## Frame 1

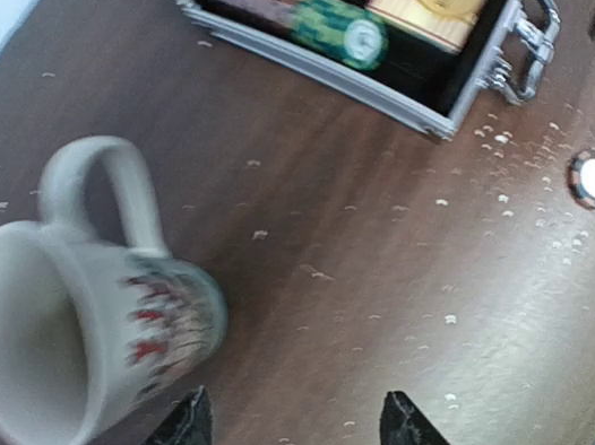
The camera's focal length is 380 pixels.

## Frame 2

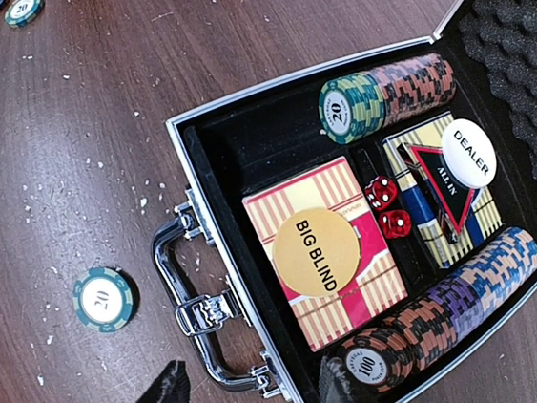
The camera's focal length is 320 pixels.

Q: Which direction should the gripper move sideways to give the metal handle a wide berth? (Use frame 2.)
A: Right.
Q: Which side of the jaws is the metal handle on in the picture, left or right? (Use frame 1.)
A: Right.
